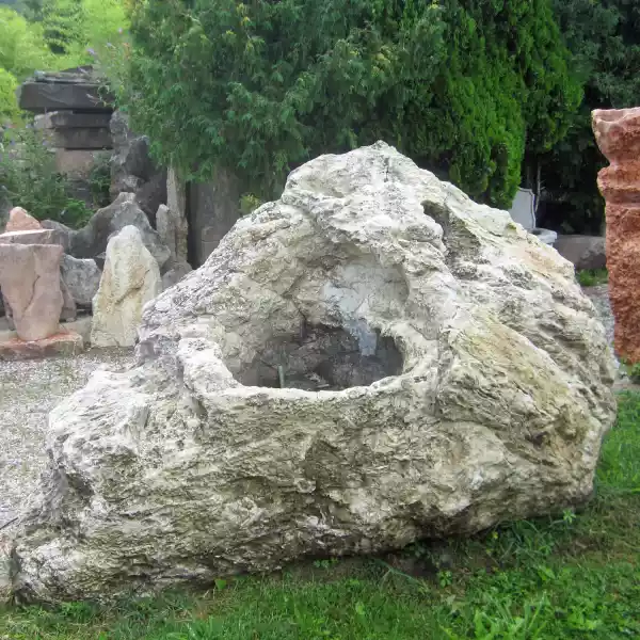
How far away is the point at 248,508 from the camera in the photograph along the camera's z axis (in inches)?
96.1

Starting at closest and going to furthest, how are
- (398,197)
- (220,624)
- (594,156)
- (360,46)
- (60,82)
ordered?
1. (220,624)
2. (398,197)
3. (360,46)
4. (594,156)
5. (60,82)

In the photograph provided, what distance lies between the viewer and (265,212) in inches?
126

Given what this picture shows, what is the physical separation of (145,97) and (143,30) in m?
0.68

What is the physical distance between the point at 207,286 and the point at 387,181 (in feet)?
2.90

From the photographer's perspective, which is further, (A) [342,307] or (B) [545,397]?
(A) [342,307]

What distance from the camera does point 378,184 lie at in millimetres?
3201

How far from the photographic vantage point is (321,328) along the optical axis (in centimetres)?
327

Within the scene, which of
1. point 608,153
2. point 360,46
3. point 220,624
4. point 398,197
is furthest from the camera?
point 360,46

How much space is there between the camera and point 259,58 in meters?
6.09

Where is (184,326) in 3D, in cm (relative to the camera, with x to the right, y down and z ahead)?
(-52, 3, 289)

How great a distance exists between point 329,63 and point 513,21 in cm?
248

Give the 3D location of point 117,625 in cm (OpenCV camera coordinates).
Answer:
(-63, 96, 238)

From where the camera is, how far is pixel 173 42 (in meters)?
6.14

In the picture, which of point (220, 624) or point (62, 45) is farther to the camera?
point (62, 45)

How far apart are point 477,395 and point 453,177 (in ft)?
16.5

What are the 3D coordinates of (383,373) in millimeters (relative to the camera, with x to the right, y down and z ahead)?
(260, 220, 3100)

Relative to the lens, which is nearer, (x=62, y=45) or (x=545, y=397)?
(x=545, y=397)

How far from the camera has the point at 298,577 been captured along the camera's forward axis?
257 cm

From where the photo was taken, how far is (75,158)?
1155cm

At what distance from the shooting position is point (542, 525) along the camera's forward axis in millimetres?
2789

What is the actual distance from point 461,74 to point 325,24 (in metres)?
1.72

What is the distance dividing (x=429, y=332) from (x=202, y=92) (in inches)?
170
